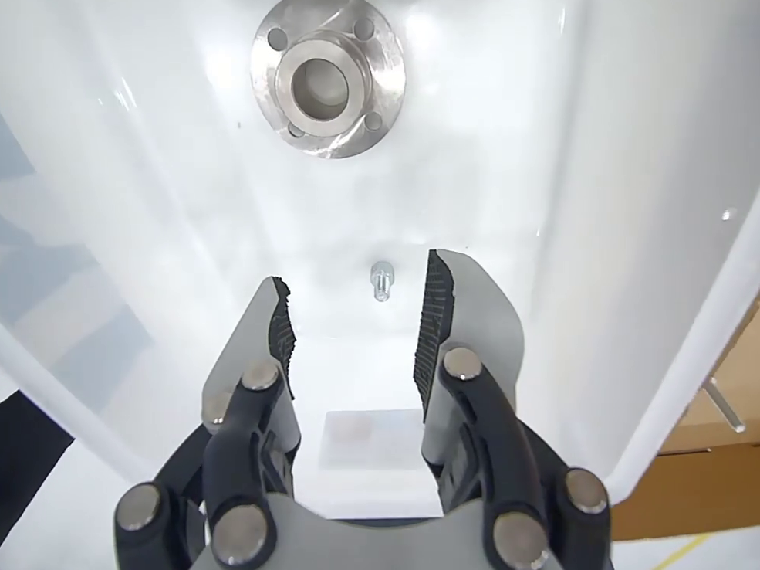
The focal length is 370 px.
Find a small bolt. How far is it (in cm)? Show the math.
Location: (380, 281)
Opposite edges: (382, 261), (382, 302)
Apparent span = 302 - 261 = 41 px
Actual span ~ 2.1 cm
Depth = focal length * actual span / apparent span = 370 * 2.1 / 41 = 19.0 cm
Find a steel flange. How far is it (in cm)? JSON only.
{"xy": [329, 74], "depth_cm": 12.5}
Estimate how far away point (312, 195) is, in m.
0.171
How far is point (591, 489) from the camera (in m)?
0.068
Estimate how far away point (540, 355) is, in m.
0.233
